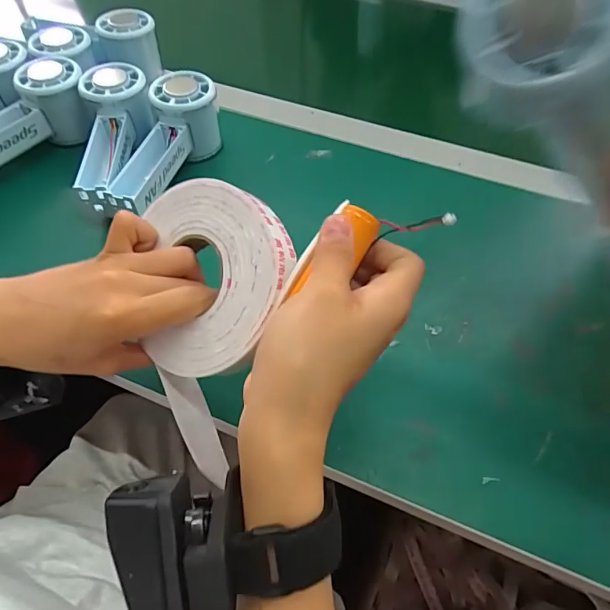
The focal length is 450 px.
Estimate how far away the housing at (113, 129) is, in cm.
38.9
